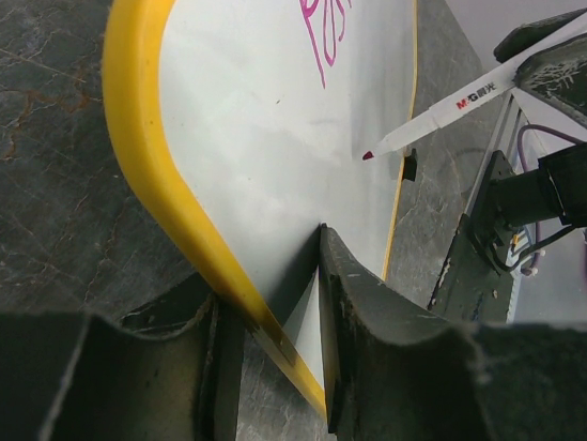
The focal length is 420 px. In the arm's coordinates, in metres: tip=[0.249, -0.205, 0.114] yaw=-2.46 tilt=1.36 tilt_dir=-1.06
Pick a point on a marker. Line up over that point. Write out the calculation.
Marker: pixel (477, 93)
Where the gripper would land: (281, 239)
Error right in the image ≈ 0.053 m
Error up in the image ≈ 0.055 m
Image right, in the arm's axes = (cos(yaw), sin(yaw)) = (cos(-2.46), sin(-2.46)) = (-0.777, -0.630)
Image up, in the arm's axes = (-sin(yaw), cos(yaw)) = (0.630, -0.777)
Move = error right · image right + error up · image up = 0.053 · (-0.777, -0.630) + 0.055 · (0.630, -0.777) = (-0.007, -0.076) m
Goal = tip + move = (0.249, -0.205) + (-0.007, -0.076) = (0.242, -0.281) m
Length of the move = √((-0.007)² + (-0.076)²) = 0.076 m
Lined up already (within 0.02 m)? 0.076 ≥ 0.02, so no
